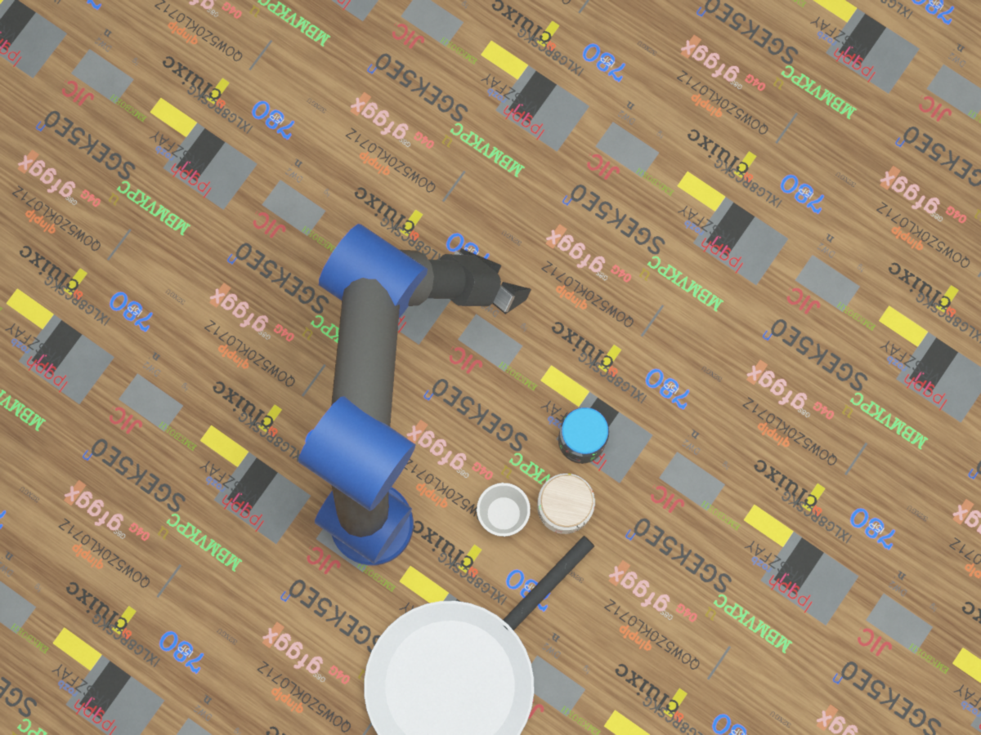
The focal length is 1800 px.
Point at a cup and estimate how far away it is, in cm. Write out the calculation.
Location: (503, 510)
Edge pixels: (477, 509), (529, 509)
Span in the image = 529 - 477 = 52 px
True span: about 7.4 cm
Distance = focal length * true span / span in the image = 1800 * 7.4 / 52 = 256.2 cm
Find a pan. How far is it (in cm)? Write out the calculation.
Location: (458, 666)
Edge pixels: (469, 603), (523, 727)
Span in the image = sqrt((523 - 469)^2 + (727 - 603)^2) = 135 px
True span: about 18.9 cm
Distance = focal length * true span / span in the image = 1800 * 18.9 / 135 = 252.0 cm
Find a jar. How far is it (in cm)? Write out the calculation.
Location: (566, 503)
Edge pixels: (552, 530), (578, 477)
Span in the image = sqrt((578 - 552)^2 + (530 - 477)^2) = 59 px
True span: about 8.5 cm
Distance = focal length * true span / span in the image = 1800 * 8.5 / 59 = 259.3 cm
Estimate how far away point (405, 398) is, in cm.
265.5
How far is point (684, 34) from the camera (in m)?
2.74
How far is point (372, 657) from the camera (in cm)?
255.3
